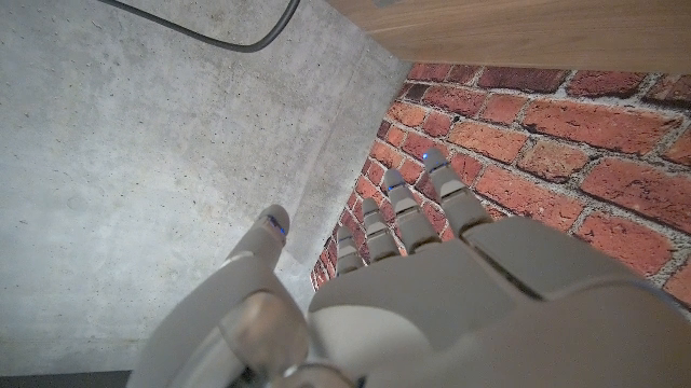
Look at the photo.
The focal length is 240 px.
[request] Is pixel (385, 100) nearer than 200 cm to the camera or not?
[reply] yes
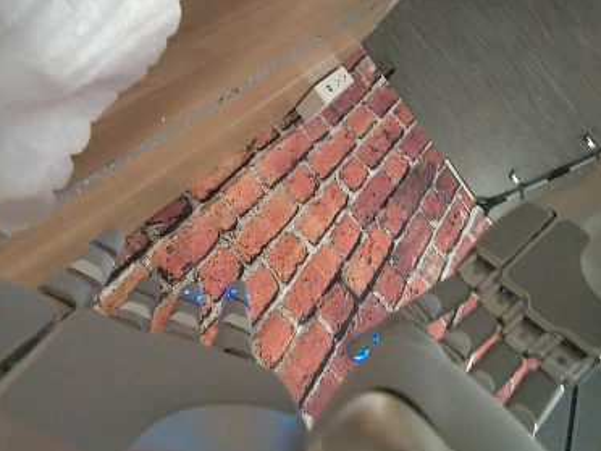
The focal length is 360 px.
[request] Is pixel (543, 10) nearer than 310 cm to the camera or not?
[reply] yes
